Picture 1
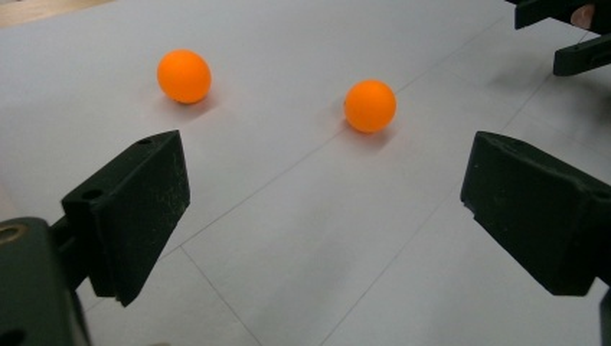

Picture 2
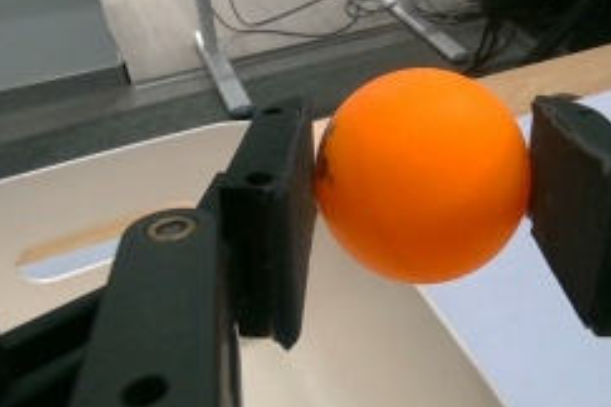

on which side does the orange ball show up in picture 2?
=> right
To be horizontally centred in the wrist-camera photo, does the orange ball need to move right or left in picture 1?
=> right
